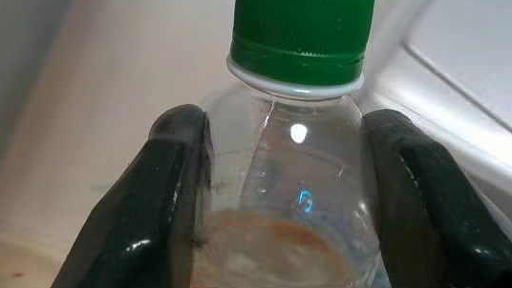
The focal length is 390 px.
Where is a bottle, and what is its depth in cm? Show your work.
Pixel: (288, 248)
Opposite edges: (207, 139), (360, 155)
Span in pixels = √((360 − 207)² + (155 − 139)²) = 154 px
Actual span ≈ 3.5 cm
Depth = focal length × actual span / span in pixels = 390 × 3.5 / 154 = 8.9 cm
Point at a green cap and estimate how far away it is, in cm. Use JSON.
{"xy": [303, 21], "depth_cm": 7.1}
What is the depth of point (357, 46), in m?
0.078
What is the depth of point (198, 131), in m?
0.086
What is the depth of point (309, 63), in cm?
7.5
